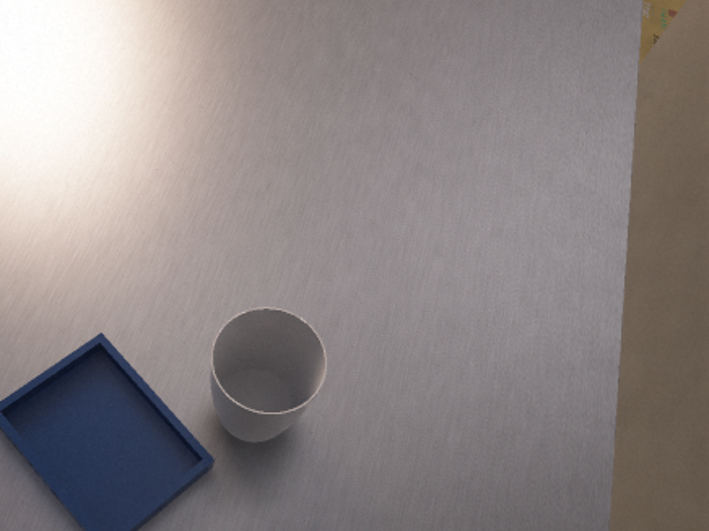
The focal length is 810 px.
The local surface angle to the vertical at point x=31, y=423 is 90 degrees.
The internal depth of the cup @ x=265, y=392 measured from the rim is 80 millimeters.
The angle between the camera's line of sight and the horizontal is 57 degrees.
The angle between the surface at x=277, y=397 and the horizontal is 0 degrees.
